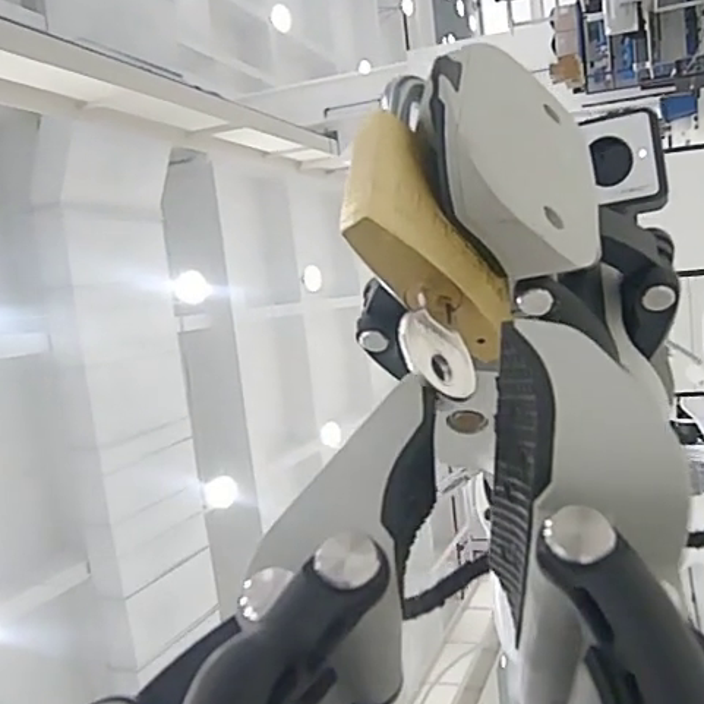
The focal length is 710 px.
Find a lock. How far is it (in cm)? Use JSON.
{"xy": [409, 224], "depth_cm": 12.5}
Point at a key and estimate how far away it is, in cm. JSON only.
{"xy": [439, 362], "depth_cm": 13.6}
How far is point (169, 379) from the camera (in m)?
3.847
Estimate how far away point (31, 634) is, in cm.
323.9
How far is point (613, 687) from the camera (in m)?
0.074
